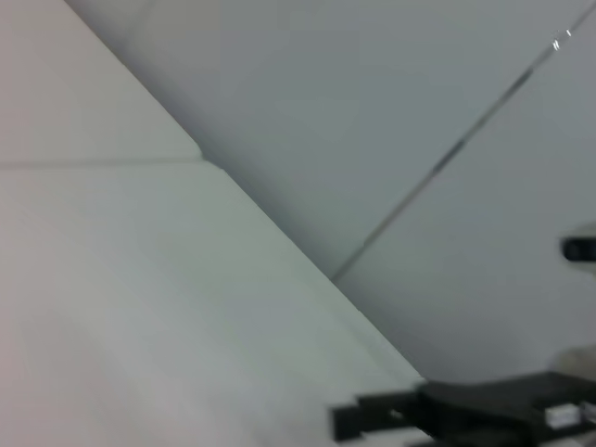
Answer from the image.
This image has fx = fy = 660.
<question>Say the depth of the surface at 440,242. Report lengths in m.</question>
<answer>0.747 meters</answer>
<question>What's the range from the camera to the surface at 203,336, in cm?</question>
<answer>49.5 centimeters</answer>
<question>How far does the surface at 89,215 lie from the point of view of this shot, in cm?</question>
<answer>51.5 centimeters</answer>
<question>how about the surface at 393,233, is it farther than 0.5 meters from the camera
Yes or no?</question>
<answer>yes</answer>
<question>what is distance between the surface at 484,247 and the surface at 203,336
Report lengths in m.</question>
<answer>0.367 meters</answer>
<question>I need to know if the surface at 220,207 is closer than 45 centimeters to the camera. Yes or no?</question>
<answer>no</answer>
